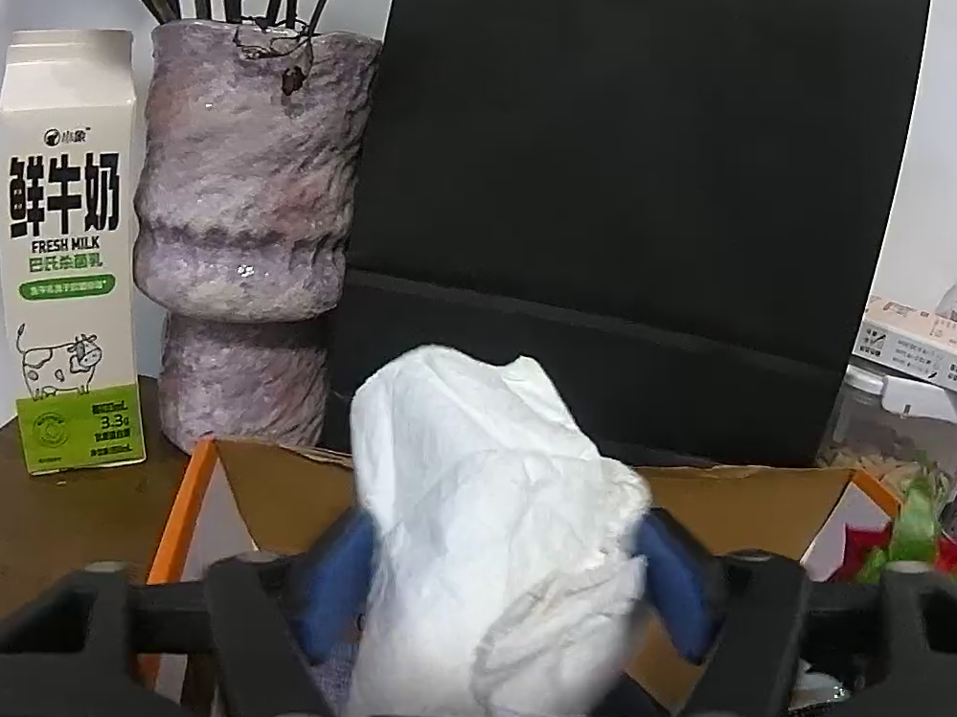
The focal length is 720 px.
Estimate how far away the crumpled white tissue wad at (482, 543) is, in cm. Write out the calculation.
Physical size ~ 5.1 cm
Endpoints: (376, 540), (634, 549)
Size in pixels = sqrt((634 - 376)**2 + (549 - 540)**2) = 258 px
Distance = focal length * physical size / size in pixels = 720 * 5.1 / 258 = 14.2 cm
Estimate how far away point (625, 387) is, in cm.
34.9
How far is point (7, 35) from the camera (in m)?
0.412
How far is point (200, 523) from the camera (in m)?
0.237
